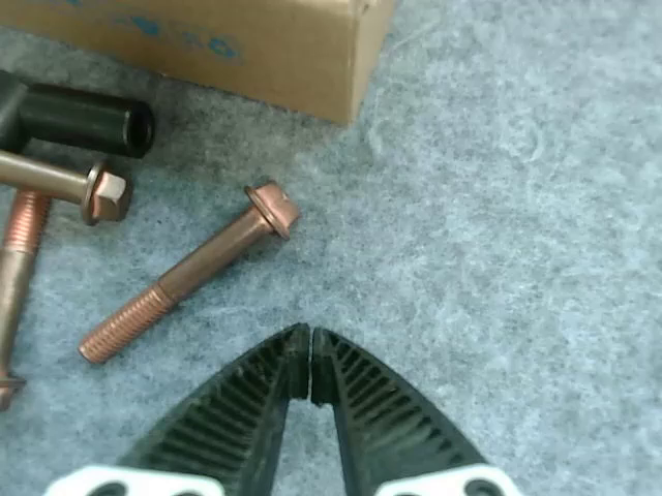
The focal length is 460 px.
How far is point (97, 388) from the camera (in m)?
0.139
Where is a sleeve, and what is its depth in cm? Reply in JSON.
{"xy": [89, 120], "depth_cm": 14.3}
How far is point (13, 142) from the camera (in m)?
0.148
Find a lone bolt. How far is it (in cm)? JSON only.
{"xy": [190, 270], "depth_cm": 13.9}
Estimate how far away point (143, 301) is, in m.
0.137
